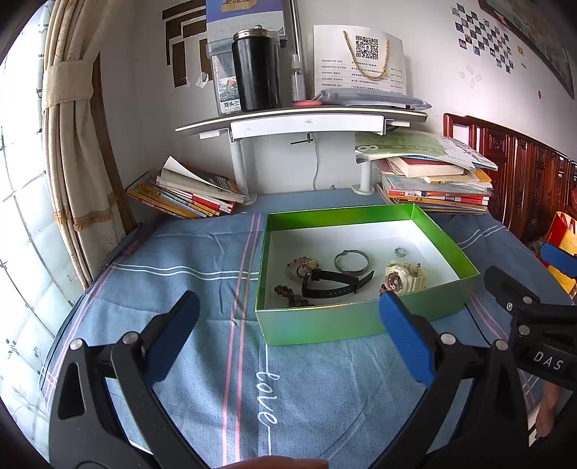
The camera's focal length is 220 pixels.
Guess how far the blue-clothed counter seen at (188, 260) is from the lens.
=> 0.395 m.
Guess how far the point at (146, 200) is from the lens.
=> 0.494 m.
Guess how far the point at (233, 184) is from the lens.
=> 0.598 m.
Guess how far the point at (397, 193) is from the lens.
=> 0.476 m.
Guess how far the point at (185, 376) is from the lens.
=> 0.202 m.
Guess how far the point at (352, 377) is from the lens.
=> 0.195 m.
